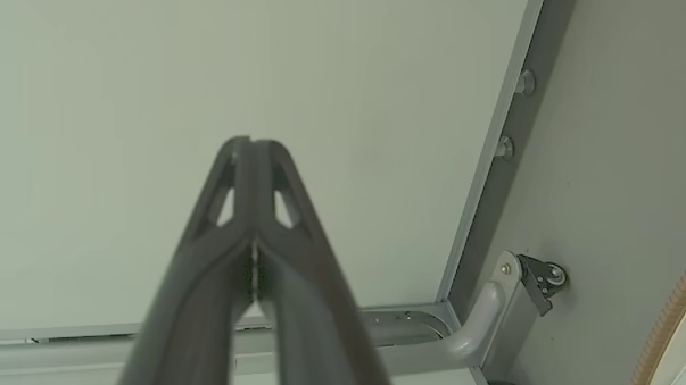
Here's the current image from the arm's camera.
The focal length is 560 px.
viewer distance to pixel [576, 282]: 32 in
pixel [428, 174] range from camera: 34 in
measured depth of pixel [303, 35]: 26 in
pixel [395, 176] distance from lens: 33 in
shallower of pixel [138, 257] and pixel [462, 281]: pixel [138, 257]
